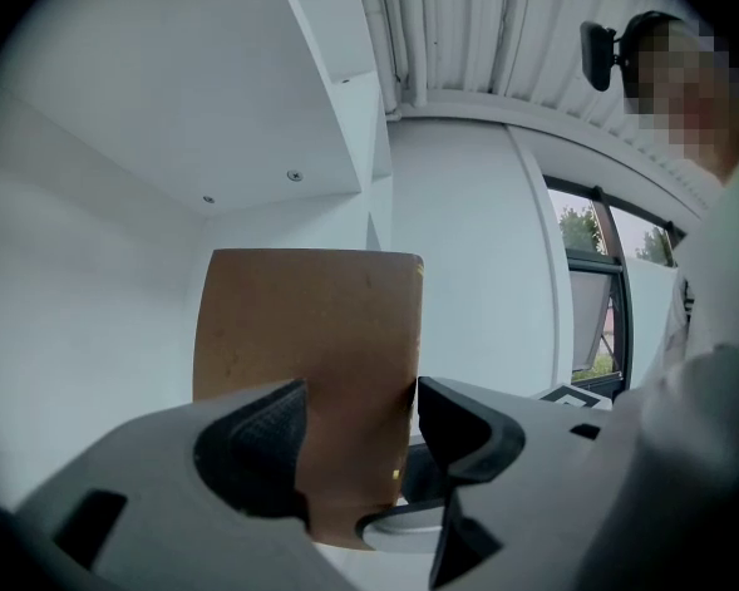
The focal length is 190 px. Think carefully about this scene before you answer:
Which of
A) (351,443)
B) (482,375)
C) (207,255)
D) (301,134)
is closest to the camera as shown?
(351,443)

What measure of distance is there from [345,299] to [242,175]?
0.164 meters

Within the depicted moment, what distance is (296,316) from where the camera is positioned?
0.086 meters

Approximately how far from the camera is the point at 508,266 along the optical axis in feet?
2.364

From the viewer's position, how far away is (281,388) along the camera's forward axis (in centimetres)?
7.0

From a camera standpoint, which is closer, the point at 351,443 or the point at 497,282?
the point at 351,443

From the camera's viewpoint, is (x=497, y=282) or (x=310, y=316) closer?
(x=310, y=316)

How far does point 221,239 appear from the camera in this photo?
19.1 centimetres

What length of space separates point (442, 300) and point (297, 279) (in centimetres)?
73.5

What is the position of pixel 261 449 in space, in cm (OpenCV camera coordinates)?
(-3.6, 5.3, 4.9)

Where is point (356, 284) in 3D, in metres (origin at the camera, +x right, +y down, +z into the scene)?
(-0.006, -0.005, 0.089)

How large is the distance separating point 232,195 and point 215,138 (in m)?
0.080

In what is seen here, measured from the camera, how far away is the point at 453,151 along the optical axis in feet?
2.846

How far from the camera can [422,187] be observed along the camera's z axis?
85.1 centimetres

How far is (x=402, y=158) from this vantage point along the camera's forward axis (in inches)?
35.66

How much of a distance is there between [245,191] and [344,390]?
209 millimetres

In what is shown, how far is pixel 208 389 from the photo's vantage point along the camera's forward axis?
80 mm

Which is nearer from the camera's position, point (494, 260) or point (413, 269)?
point (413, 269)

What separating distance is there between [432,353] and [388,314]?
2.324ft

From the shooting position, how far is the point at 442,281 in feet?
2.492

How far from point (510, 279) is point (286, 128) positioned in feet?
2.965

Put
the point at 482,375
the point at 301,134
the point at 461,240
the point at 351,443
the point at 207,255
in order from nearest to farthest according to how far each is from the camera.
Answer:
the point at 351,443 → the point at 301,134 → the point at 207,255 → the point at 482,375 → the point at 461,240

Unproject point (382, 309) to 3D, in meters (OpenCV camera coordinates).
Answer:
(0.006, 0.006, 0.087)
